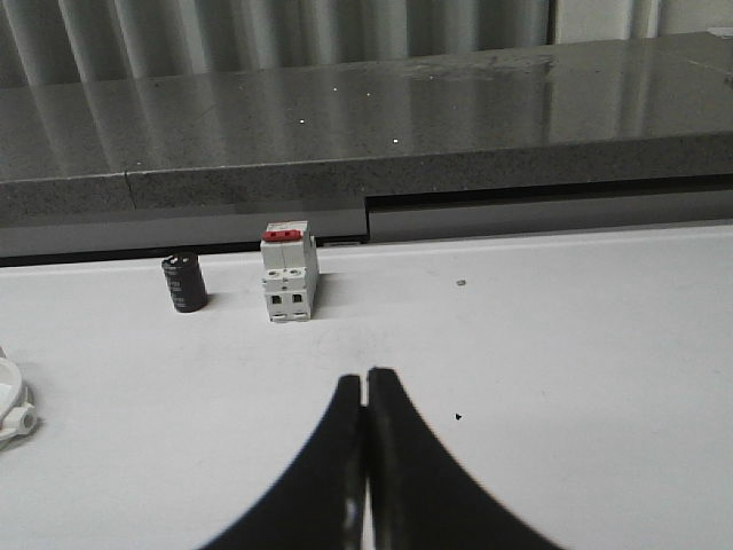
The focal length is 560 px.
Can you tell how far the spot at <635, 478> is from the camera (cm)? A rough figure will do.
31 cm
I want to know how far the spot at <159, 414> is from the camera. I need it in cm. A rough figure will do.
39 cm
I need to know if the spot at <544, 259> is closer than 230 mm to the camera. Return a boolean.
False
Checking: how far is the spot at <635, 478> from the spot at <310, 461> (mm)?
296 mm
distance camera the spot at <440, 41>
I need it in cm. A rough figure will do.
112 cm
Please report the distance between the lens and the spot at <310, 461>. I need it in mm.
80 mm
